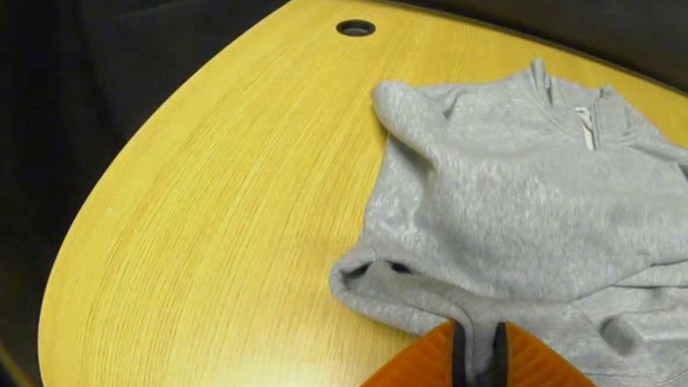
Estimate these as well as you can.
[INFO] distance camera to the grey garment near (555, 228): 8.1 in
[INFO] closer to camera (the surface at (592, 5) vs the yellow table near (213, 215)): the yellow table near (213, 215)
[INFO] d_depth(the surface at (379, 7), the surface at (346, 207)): 8.6 in
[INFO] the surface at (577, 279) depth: 7.9 in
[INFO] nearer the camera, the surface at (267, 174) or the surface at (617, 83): the surface at (267, 174)
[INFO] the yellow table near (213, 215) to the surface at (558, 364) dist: 10.0 in
